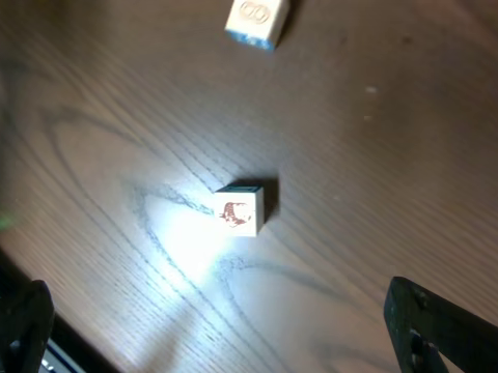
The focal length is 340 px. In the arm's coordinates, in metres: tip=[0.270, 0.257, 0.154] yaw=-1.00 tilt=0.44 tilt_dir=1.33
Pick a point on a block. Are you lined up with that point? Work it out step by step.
Block: pixel (257, 17)
Spot straight below the gripper: (280, 208)
Error right in the image ≈ -0.013 m
Error up in the image ≈ 0.126 m
Image right, in the arm's axes = (cos(yaw), sin(yaw)) = (cos(-1.00), sin(-1.00)) = (0.540, -0.841)
Image up, in the arm's axes = (-sin(yaw), cos(yaw)) = (0.841, 0.540)
Move = error right × image right + error up × image up = -0.013 × (0.540, -0.841) + 0.126 × (0.841, 0.540) = (0.099, 0.079) m
Target = tip + move = (0.270, 0.257) + (0.099, 0.079) = (0.369, 0.336) m
Distance to move = √(0.099² + 0.079²) = 0.127 m
Lined up (within 0.02 m)? 0.127 ≥ 0.02, so no
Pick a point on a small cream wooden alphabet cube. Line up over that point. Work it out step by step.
Small cream wooden alphabet cube: pixel (239, 200)
Spot straight below the gripper: (280, 208)
Error right in the image ≈ -0.024 m
Error up in the image ≈ 0.009 m
Image right, in the arm's axes = (cos(yaw), sin(yaw)) = (cos(-1.00), sin(-1.00)) = (0.540, -0.841)
Image up, in the arm's axes = (-sin(yaw), cos(yaw)) = (0.841, 0.540)
Move = error right × image right + error up × image up = -0.024 × (0.540, -0.841) + 0.009 × (0.841, 0.540) = (-0.005, 0.025) m
Target = tip + move = (0.270, 0.257) + (-0.005, 0.025) = (0.265, 0.282) m
Distance to move = √((-0.005)² + 0.025²) = 0.025 m
Already lined up (within 0.02 m)? 0.025 ≥ 0.02, so no
